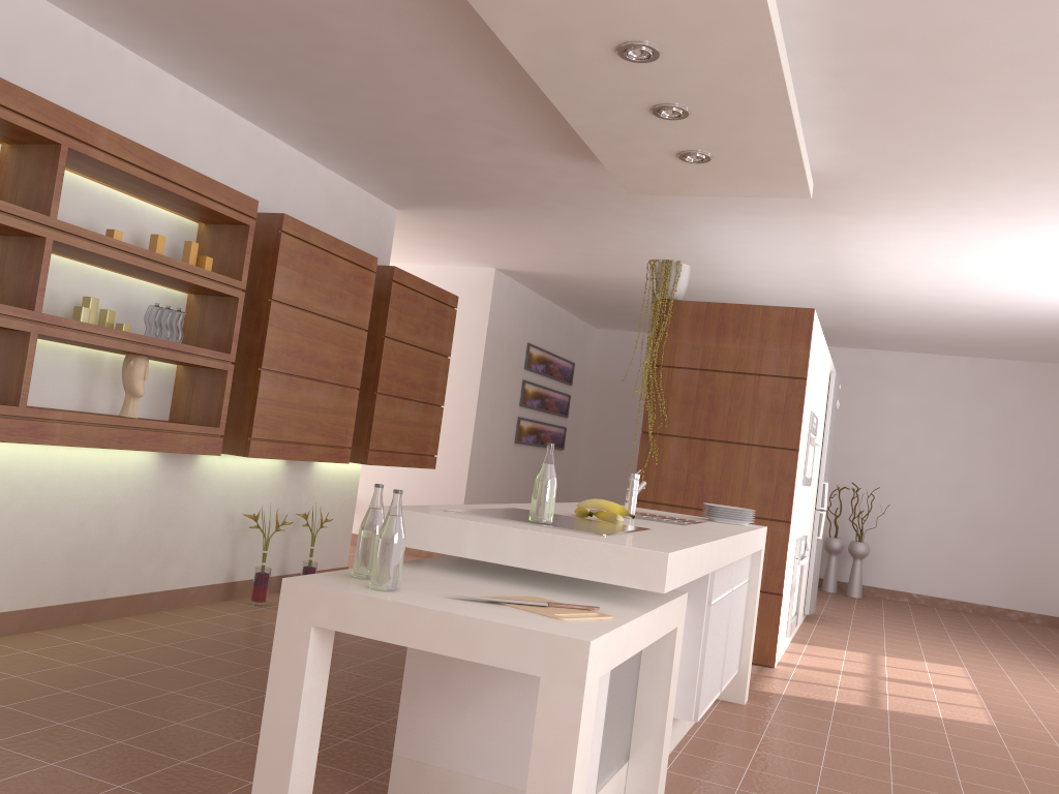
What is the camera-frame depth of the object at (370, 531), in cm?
224.6
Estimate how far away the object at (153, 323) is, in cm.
397.4
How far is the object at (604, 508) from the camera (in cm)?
318.9
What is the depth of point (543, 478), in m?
2.60
